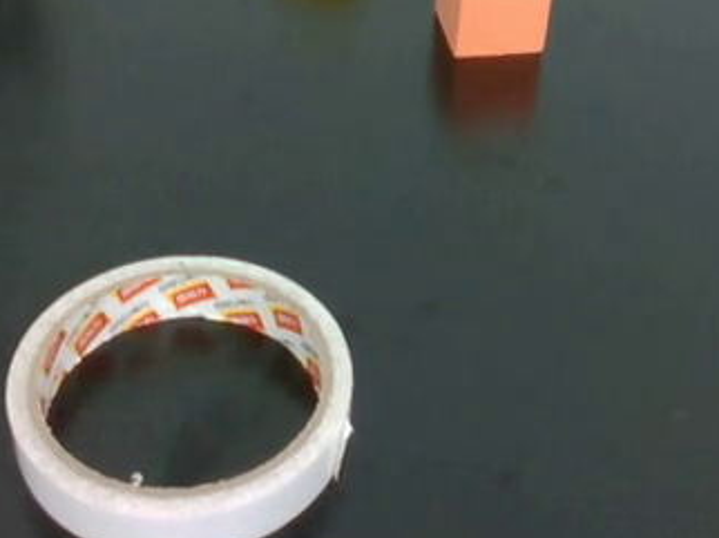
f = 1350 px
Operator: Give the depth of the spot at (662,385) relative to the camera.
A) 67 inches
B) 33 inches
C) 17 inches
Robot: C)
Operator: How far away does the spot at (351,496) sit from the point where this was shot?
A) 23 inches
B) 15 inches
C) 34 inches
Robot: B)
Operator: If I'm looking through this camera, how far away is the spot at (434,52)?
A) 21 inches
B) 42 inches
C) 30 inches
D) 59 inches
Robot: A)
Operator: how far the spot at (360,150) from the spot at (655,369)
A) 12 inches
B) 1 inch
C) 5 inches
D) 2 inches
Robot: C)
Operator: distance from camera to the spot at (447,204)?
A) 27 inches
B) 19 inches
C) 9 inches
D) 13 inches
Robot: B)
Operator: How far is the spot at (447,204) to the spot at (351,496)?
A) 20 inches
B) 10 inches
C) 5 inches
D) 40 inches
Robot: C)
